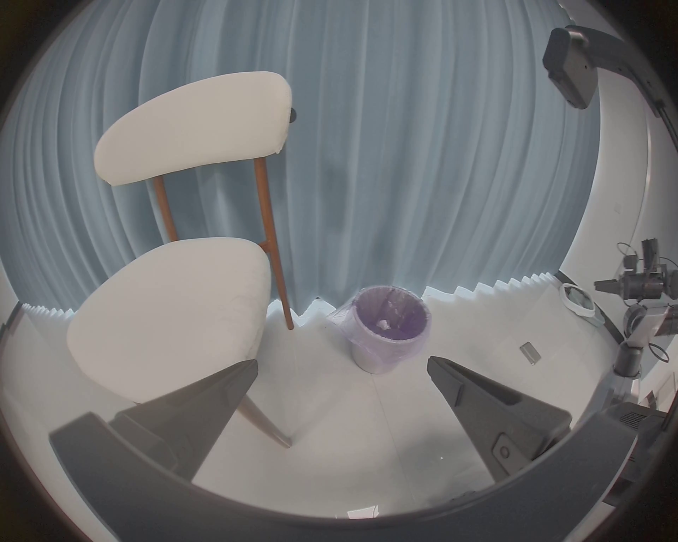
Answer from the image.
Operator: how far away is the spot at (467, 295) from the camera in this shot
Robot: 97 cm.
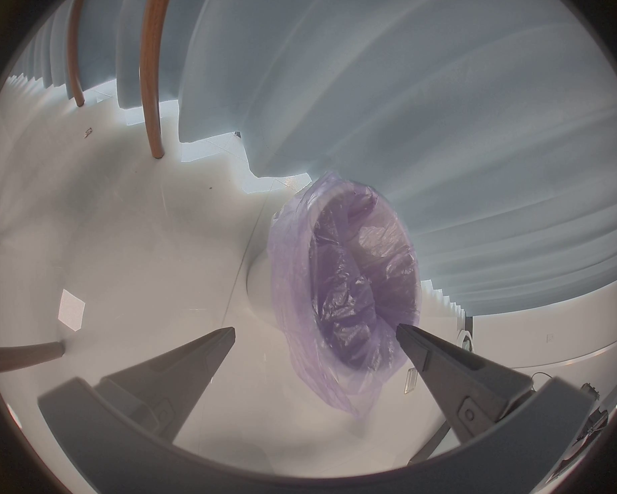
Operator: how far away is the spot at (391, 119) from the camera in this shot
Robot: 25 cm.
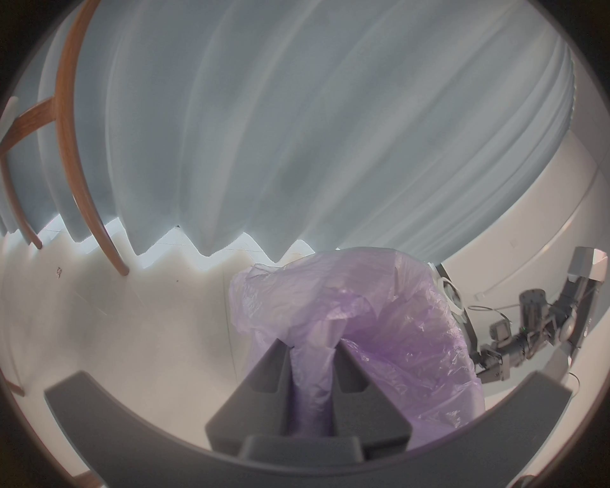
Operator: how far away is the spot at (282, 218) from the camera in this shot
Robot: 43 cm.
